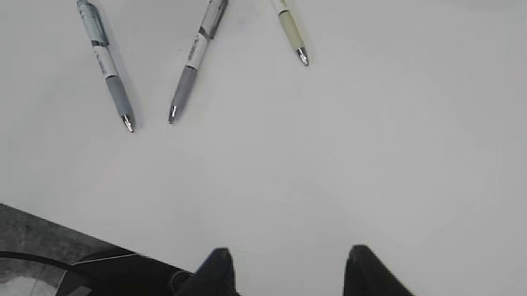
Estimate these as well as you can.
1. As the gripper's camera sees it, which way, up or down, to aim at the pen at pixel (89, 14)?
Up.
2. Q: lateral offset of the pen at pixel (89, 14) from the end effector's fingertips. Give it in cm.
17.9 centimeters to the left.
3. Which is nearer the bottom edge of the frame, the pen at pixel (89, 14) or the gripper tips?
The gripper tips.
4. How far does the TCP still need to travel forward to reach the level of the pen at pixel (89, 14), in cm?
34.8 centimeters.
